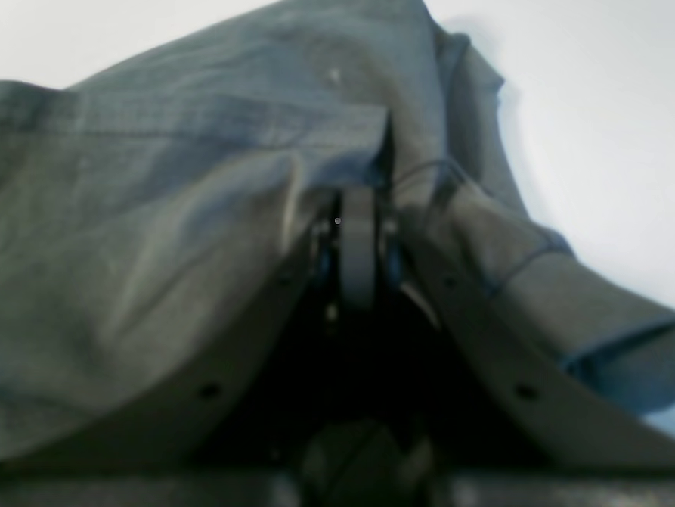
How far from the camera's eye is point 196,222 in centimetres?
15.3

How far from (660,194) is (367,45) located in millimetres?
131

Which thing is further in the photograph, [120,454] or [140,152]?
[140,152]

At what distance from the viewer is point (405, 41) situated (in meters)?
0.163

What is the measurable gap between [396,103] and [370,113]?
10mm

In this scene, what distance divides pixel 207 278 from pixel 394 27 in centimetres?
12.3

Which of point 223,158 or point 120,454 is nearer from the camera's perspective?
point 120,454

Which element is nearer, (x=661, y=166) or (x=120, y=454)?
(x=120, y=454)

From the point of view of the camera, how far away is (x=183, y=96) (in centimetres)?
17.3

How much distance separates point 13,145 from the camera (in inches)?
7.36

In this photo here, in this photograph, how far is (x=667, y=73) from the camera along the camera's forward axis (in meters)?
0.169

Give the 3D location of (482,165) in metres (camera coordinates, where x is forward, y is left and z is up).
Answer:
(0.156, -0.056, 0.034)

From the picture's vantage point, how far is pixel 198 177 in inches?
6.52

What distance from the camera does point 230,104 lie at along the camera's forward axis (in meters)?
0.166

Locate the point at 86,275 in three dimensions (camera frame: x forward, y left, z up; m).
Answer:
(0.163, 0.095, -0.008)

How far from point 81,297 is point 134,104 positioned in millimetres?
81

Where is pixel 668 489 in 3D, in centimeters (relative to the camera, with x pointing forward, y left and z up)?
(3.4, -2.9, -2.1)

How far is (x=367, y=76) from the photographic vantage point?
160 millimetres

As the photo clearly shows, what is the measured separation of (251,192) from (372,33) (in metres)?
0.081

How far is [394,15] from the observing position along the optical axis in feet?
0.557

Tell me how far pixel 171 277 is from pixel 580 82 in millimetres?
191
